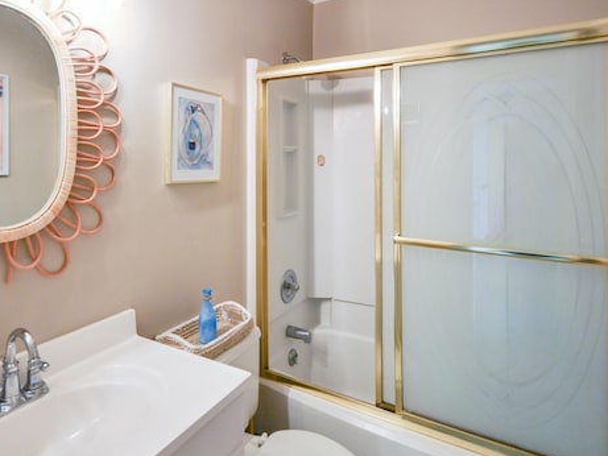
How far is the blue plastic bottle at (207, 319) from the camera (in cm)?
137.0
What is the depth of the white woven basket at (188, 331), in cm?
143.4
